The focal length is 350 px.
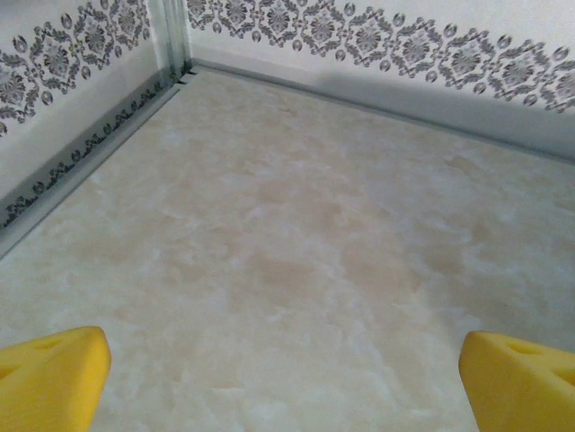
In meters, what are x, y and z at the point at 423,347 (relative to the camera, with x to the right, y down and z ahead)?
(0.107, 0.097, 0.265)

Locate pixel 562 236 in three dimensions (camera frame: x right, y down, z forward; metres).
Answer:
(0.277, 0.017, 0.344)

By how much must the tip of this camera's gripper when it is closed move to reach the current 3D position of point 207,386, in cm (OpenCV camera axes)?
(-5.1, 7.9, 14.5)

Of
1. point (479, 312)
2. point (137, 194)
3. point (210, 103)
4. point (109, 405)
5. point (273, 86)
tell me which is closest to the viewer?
point (109, 405)

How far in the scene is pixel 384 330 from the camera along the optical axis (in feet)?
0.892

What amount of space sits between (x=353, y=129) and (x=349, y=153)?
4.8 centimetres

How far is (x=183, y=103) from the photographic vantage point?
44.9 cm

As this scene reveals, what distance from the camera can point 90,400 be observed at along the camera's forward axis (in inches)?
3.44

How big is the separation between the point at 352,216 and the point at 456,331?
5.24 inches

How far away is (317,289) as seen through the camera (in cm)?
29.1

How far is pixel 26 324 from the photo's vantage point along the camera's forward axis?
0.846 feet

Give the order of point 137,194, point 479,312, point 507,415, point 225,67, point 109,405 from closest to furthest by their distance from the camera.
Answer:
point 507,415
point 109,405
point 479,312
point 137,194
point 225,67

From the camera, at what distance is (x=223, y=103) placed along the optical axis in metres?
0.454

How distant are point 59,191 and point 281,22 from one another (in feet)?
1.106

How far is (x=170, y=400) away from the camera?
0.232 metres

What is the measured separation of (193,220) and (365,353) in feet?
0.614

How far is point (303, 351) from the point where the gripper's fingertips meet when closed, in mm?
176

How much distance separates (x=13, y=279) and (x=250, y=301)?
19.1cm

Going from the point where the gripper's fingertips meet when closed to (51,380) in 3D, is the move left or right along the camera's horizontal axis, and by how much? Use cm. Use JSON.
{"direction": "left", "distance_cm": 4.9}

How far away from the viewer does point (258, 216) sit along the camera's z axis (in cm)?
33.7

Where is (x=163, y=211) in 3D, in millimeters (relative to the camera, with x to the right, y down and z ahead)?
(-111, -7, 335)

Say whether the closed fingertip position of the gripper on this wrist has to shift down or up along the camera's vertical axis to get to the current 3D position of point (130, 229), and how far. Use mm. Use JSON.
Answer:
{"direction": "up", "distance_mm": 24}

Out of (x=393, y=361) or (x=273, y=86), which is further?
(x=273, y=86)

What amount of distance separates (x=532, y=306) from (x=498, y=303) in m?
0.029

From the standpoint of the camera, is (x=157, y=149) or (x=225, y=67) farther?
(x=225, y=67)

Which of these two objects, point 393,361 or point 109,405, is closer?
point 109,405

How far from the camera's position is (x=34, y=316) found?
0.861 feet
